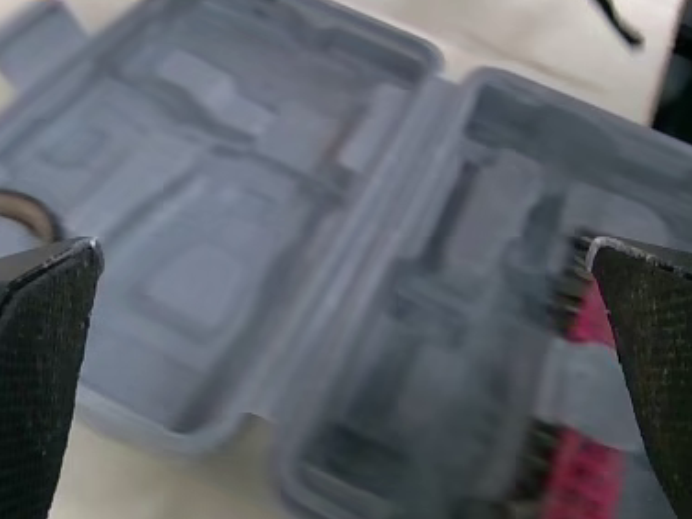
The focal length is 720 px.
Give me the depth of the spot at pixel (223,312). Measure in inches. ~8 inches.
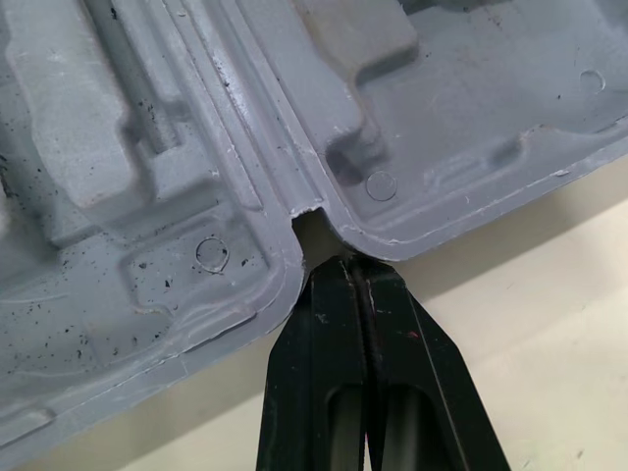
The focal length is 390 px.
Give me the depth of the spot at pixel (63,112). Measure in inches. ~3 inches.
